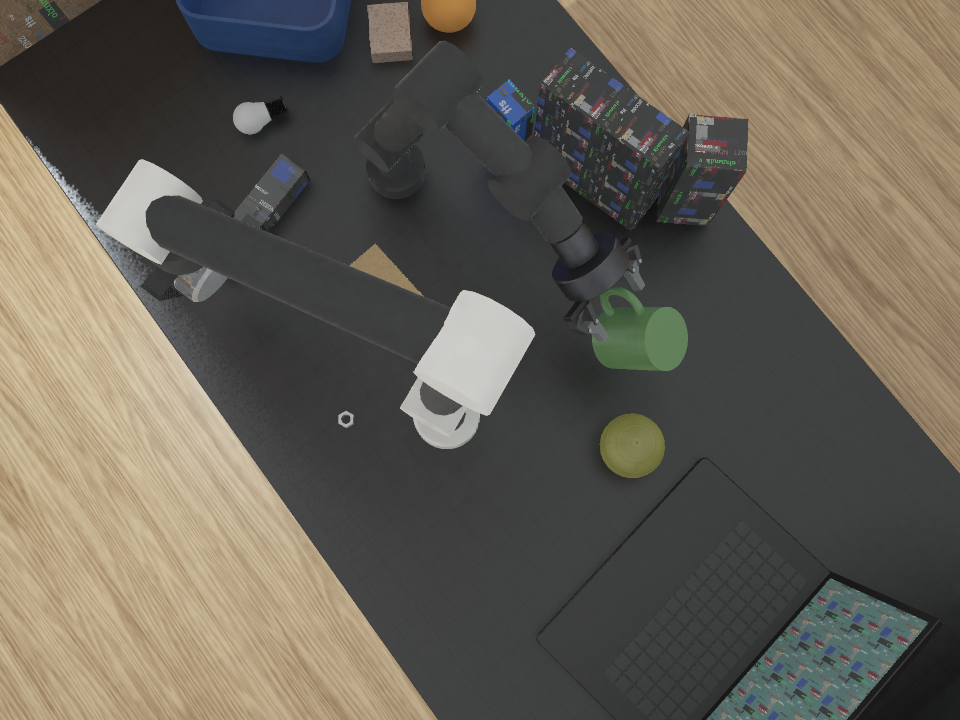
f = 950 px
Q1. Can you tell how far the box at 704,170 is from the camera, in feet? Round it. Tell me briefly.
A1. Its depth is about 4 ft.

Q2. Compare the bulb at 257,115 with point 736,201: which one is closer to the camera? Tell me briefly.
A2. The closer one is the bulb at 257,115.

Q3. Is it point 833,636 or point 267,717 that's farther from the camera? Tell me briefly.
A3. My answer is point 267,717.

